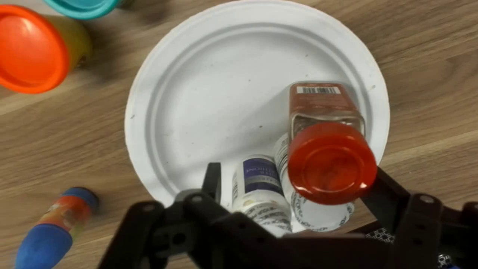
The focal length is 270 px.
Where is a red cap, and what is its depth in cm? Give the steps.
Location: (332, 164)
Edges: (288, 163), (375, 163)
Size in the image = 375 − 288 = 87 px
Physical size ≈ 4.2 cm
Depth = focal length × physical size / size in the image = 270 × 4.2 / 87 = 13.0 cm
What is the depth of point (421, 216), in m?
0.098
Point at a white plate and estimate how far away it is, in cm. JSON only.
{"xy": [208, 105], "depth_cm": 23.5}
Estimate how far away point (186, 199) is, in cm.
11.5
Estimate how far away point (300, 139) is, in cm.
14.2
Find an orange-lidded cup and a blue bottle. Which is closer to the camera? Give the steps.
Orange-lidded cup: pixel (45, 40), depth ≈ 16.2 cm
Blue bottle: pixel (45, 246), depth ≈ 20.8 cm
Depths: 16.2 < 20.8
Closer: orange-lidded cup
